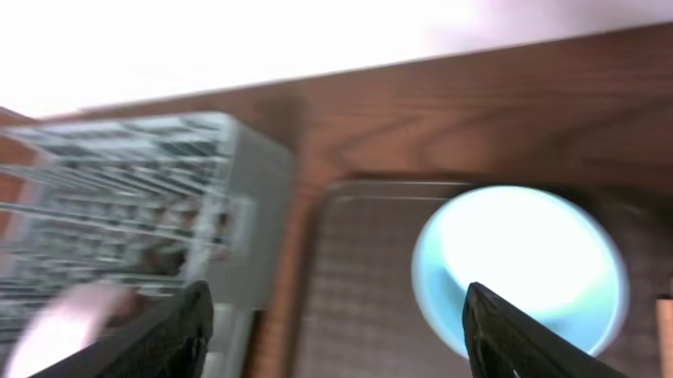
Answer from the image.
The light blue bowl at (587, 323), relative to the gripper: left side or right side?
Answer: right
For the gripper to line up with the light blue bowl, what vertical move in the gripper's frame is needed? (Unit: centimetres) Leave out the unit. Use signs: + is up.
Answer: -9.1
Would a 4 centimetres advance of the TCP along its approach vector fall short of the light blue bowl? (yes/no)
Answer: yes
